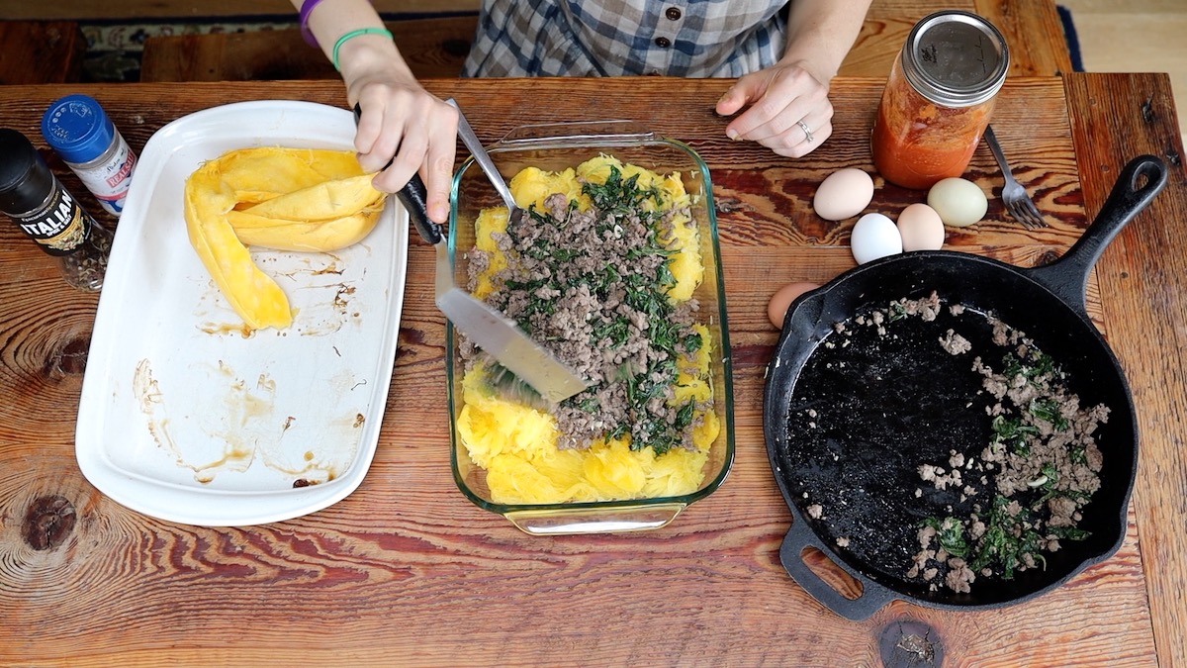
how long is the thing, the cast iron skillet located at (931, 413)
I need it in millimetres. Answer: 452 millimetres, roughly.
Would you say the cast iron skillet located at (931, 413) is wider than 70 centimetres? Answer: no
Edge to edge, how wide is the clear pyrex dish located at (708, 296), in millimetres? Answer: About 237 millimetres.
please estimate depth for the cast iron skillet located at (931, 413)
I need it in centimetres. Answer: The camera is 100.0 centimetres from the cast iron skillet located at (931, 413).
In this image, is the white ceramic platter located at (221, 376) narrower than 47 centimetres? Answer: yes
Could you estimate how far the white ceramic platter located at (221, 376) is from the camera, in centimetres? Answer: 102.3 centimetres or so.
